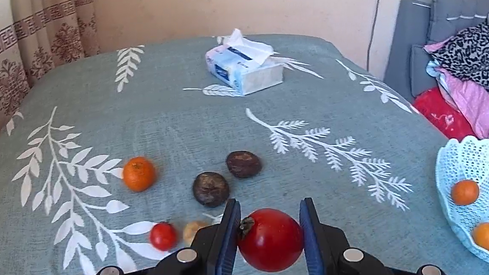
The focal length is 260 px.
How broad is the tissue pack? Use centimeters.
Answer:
6.4 cm, roughly.
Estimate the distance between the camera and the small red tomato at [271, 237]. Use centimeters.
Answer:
10.1 cm or so.
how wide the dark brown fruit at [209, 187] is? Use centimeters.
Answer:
Roughly 3.9 cm.
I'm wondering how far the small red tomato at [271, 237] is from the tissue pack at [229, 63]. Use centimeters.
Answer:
Around 39.2 cm, point to point.
